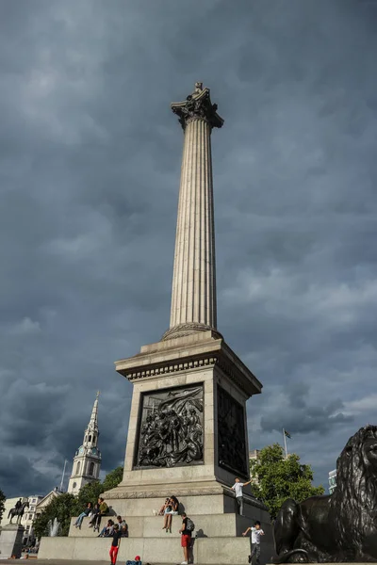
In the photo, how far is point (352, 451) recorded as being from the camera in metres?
6.60

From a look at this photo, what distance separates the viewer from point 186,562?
9695 mm

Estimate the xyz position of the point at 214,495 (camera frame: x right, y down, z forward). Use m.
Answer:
(0.74, 6.07, 11.75)

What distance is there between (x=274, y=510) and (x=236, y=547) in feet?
121

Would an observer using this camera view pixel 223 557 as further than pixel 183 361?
No

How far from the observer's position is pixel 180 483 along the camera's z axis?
42.0ft

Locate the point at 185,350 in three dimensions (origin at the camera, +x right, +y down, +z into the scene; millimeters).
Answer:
(-116, 2409, 14562)

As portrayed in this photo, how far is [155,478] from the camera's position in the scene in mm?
13438

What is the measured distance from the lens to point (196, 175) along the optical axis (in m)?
22.2

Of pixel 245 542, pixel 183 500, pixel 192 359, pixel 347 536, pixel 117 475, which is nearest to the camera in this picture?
pixel 347 536

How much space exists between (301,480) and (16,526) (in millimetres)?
29739

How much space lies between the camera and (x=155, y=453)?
45.8ft

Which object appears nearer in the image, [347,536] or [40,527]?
[347,536]

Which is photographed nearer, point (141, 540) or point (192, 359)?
point (141, 540)

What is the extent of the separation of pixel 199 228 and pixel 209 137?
25.6 ft

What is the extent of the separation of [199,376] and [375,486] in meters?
8.59

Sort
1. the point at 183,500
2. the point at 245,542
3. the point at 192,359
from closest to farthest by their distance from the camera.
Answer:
the point at 245,542
the point at 183,500
the point at 192,359

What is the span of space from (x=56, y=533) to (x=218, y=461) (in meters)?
64.5

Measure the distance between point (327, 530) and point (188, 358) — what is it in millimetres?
8550

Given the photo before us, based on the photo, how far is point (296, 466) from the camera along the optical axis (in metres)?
44.7

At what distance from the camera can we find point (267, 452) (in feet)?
153

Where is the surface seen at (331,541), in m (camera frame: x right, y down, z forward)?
(2.13, 3.88, 6.17)

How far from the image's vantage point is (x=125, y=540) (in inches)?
441
